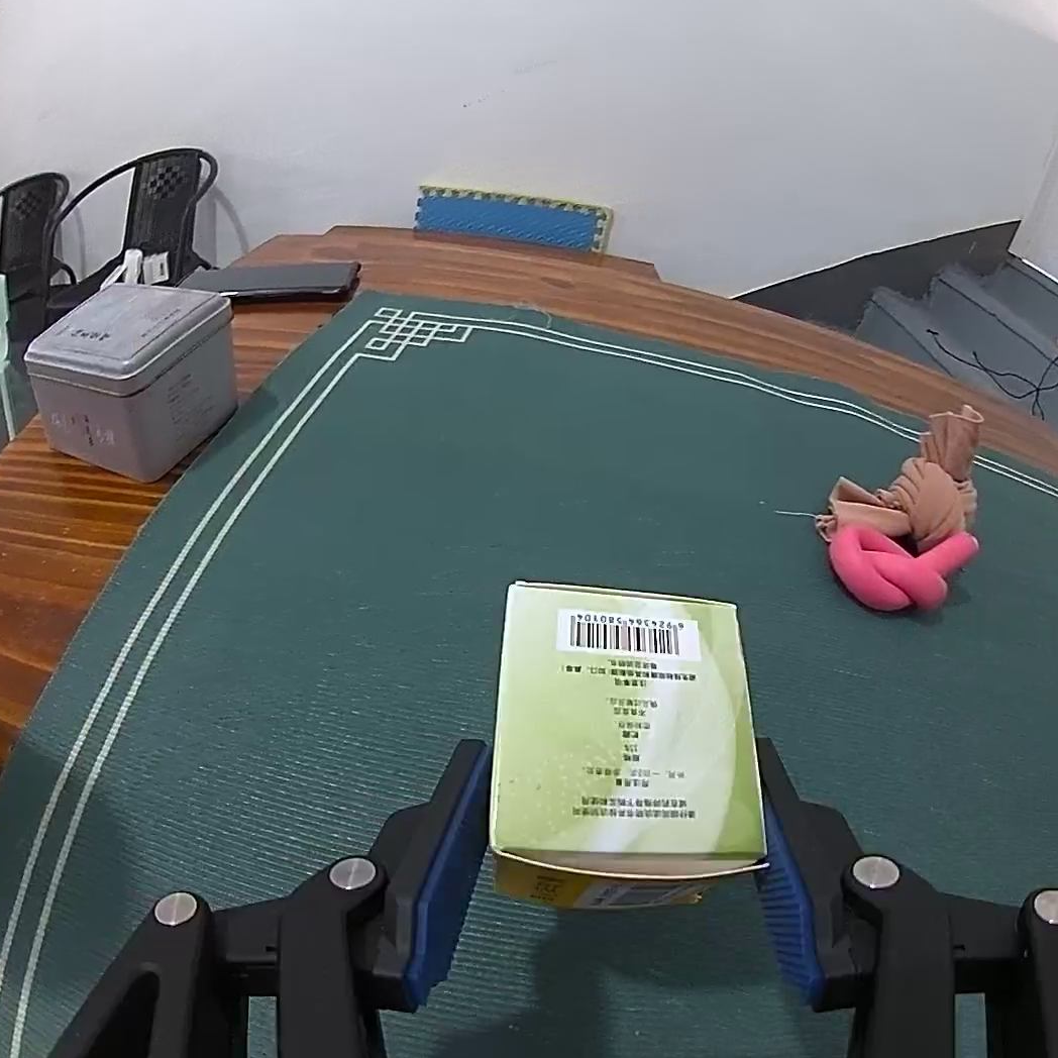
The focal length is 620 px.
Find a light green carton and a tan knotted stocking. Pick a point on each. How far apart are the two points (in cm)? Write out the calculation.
Light green carton: pixel (627, 721), depth: about 10.1 cm
Tan knotted stocking: pixel (935, 479), depth: about 29.9 cm
Difference across the image: about 18.9 cm
Depth difference = 29.9 - 10.1 = 19.8 cm
Distance = sqrt(difference across the image^2 + depth difference^2) = sqrt(18.9^2 + 19.8^2) = 27.4 cm
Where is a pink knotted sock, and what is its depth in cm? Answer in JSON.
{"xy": [894, 569], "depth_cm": 27.4}
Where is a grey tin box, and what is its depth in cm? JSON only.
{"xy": [132, 383], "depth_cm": 19.6}
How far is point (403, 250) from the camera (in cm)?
50.9
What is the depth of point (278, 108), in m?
1.22
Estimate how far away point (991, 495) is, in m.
0.43
